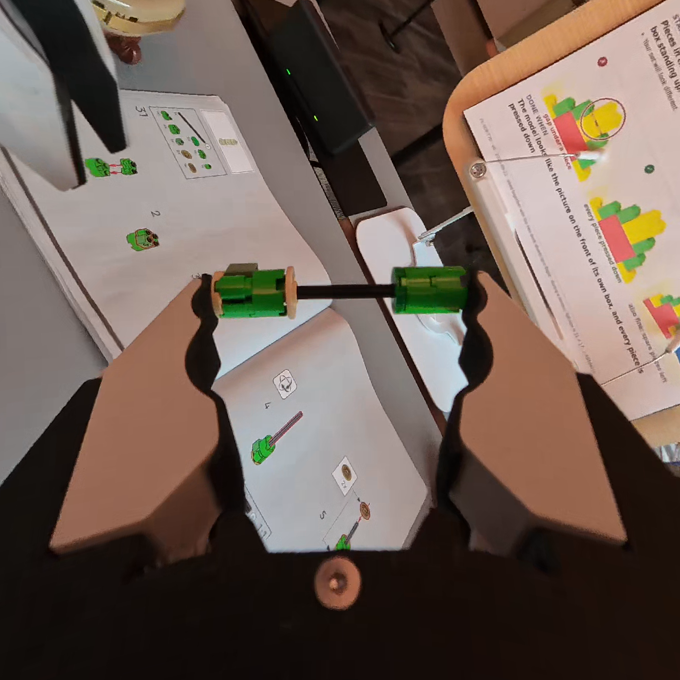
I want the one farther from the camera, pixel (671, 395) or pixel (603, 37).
Pixel (671, 395).
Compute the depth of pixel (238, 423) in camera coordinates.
0.251 m.
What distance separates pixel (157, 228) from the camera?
0.245 m.
